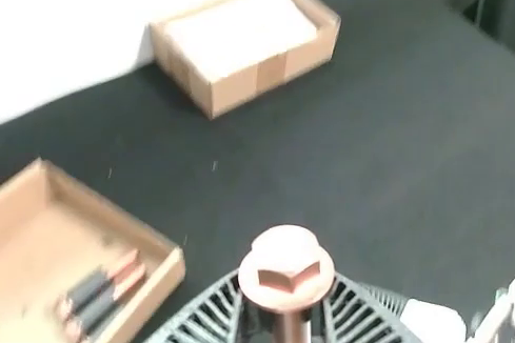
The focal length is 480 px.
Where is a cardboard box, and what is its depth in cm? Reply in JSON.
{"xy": [216, 98], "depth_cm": 54.7}
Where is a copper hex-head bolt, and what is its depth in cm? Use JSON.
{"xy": [286, 271], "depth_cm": 10.8}
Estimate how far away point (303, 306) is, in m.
0.109
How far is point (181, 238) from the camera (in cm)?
45.6
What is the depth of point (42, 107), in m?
0.518
